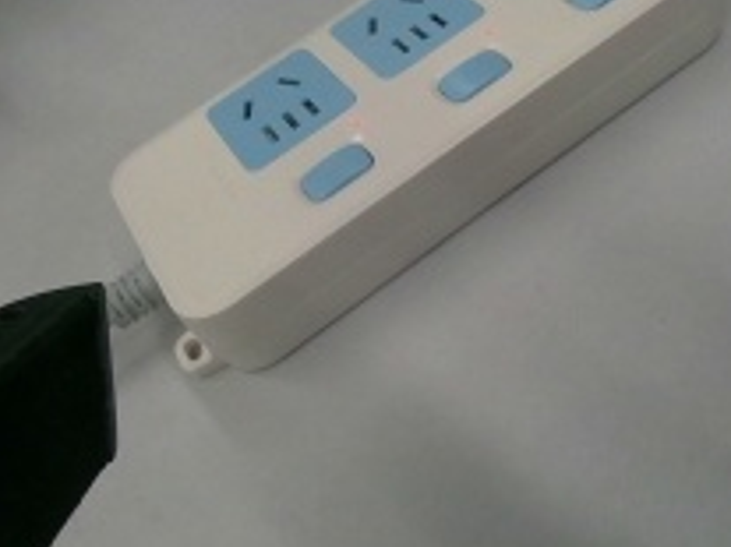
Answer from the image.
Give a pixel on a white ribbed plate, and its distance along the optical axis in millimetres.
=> I don't see any white ribbed plate in this image.
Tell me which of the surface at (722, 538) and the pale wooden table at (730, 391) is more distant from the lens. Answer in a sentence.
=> I can't find the pale wooden table in this picture.
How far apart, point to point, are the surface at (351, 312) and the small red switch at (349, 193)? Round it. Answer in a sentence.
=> I can't spot any small red switch.
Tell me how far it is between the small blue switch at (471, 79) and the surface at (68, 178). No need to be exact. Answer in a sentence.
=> distance from the small blue switch at (471, 79) to the surface at (68, 178) is roughly 156 mm
